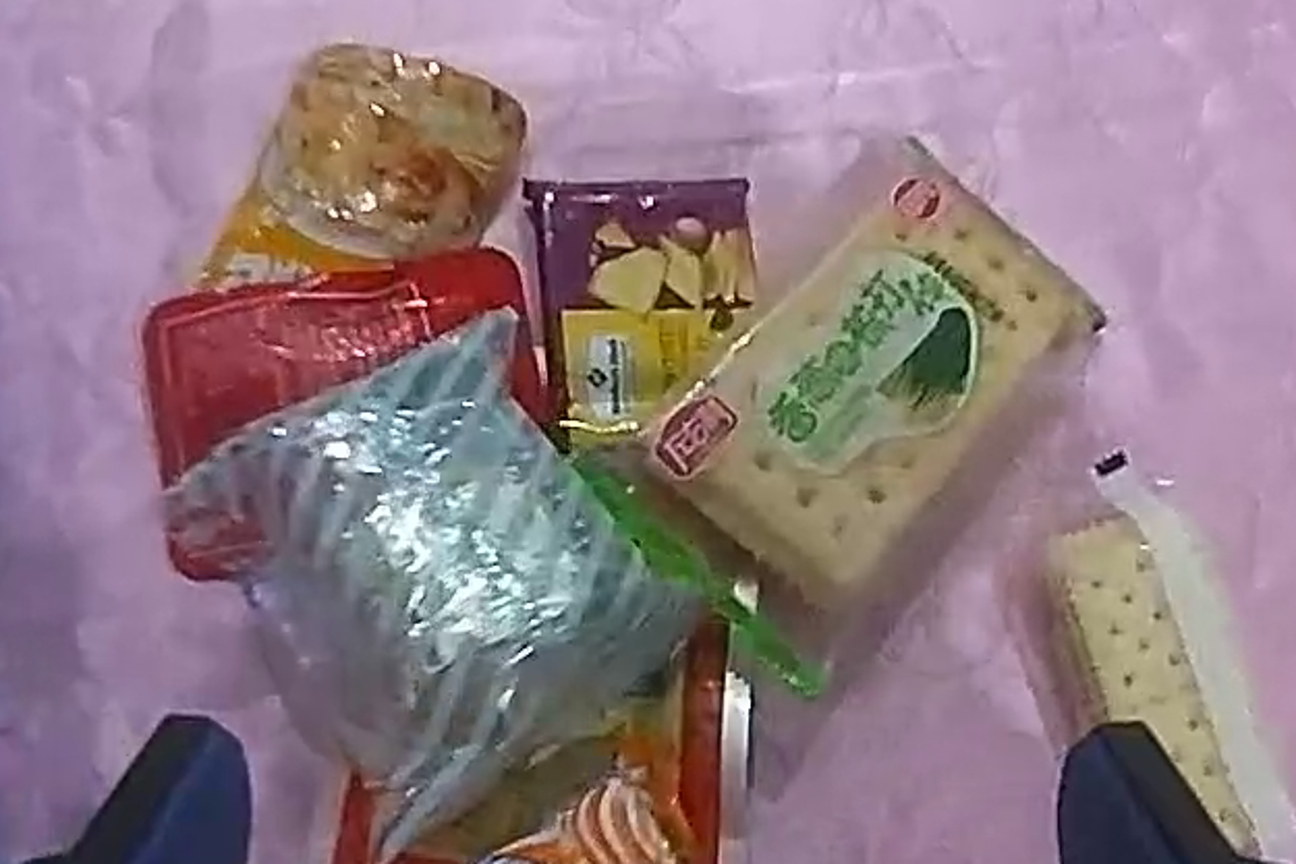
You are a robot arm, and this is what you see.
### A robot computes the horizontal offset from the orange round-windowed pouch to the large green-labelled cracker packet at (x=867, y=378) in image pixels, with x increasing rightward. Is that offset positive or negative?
positive

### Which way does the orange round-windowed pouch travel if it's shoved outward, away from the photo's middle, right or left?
left

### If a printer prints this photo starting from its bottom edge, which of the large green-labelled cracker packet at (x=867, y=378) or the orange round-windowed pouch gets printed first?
the large green-labelled cracker packet

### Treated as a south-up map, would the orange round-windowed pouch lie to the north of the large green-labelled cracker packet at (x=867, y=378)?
no

